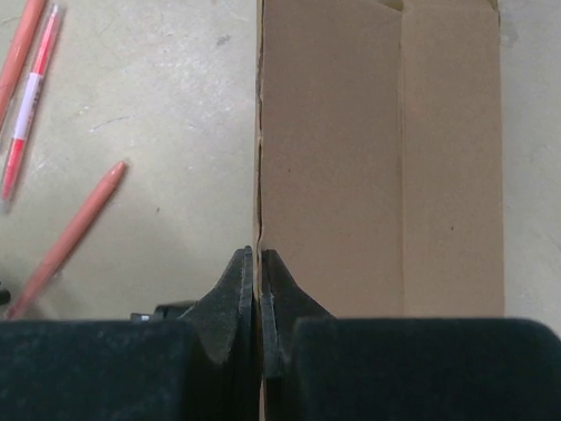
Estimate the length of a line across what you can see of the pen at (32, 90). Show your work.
Actual span: about 15.5 cm
Endpoints: (0, 210), (56, 5)
Span in pixels = sqrt((56 - 0)^2 + (210 - 5)^2) = 213 px
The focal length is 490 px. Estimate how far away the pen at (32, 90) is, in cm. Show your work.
Distance from the camera = focal length * actual span / span in pixels = 490 * 15.5 / 213 = 35.7 cm
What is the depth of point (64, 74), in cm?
35.2
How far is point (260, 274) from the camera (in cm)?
11.6
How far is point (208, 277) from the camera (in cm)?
33.2
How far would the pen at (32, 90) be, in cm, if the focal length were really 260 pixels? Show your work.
Distance from the camera = focal length * actual span / span in pixels = 260 * 15.5 / 213 = 18.9 cm
